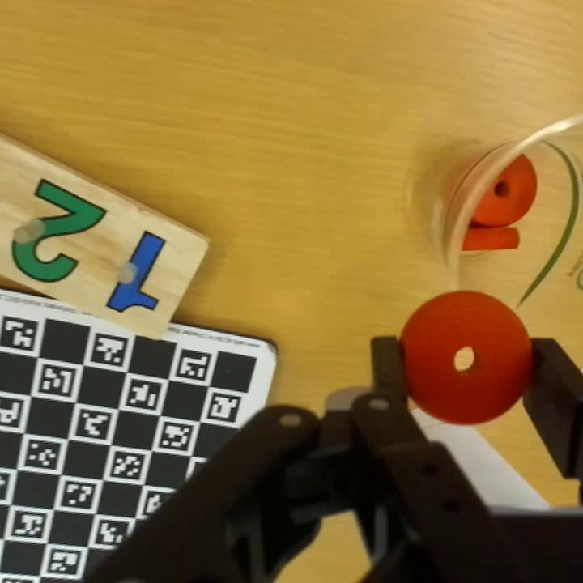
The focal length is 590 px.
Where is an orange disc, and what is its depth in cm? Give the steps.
Location: (465, 321)
Opposite edges: (458, 291), (477, 422)
Size in pixels = sqrt((477 - 458)^2 + (422 - 291)^2) = 132 px
Real size ≈ 3.4 cm
Distance = focal length * real size / size in pixels = 590 * 3.4 / 132 = 15.2 cm
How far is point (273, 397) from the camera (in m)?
0.319
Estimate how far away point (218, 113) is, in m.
0.266
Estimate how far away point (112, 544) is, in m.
0.311
